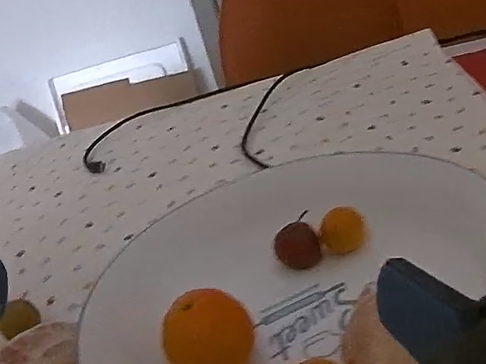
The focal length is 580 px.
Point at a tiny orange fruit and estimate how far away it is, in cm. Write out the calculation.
Location: (209, 329)
Edges: (161, 336), (253, 336)
Apparent size = 253 - 161 = 92 px
True size ≈ 4.0 cm
Distance = focal length * true size / apparent size = 580 * 4.0 / 92 = 25.2 cm
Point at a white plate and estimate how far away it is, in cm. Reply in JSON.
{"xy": [433, 213], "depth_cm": 27.5}
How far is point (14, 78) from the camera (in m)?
1.908
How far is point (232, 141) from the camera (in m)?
0.485
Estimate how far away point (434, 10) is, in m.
0.715
